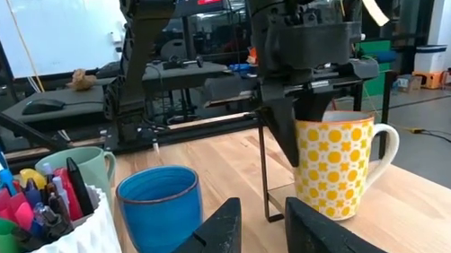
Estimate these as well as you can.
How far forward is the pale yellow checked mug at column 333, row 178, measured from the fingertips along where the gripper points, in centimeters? 17 cm
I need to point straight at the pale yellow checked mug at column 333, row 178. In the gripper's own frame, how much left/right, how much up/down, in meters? right 0.08 m / down 0.06 m
